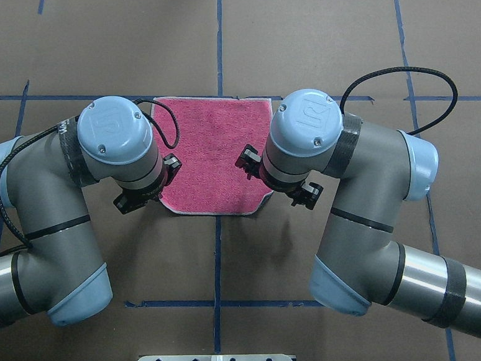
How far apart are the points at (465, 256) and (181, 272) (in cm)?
51.6
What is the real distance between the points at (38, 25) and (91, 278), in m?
0.673
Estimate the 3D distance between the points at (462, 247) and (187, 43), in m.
0.676
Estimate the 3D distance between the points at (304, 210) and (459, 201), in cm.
29.4
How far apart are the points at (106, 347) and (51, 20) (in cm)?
68.4
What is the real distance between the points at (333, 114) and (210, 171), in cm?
39.2
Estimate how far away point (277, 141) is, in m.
0.509
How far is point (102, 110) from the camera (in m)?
0.482
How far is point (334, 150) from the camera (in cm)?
49.6
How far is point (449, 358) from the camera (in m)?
0.730
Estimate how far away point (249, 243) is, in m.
0.794
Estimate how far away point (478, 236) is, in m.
0.800
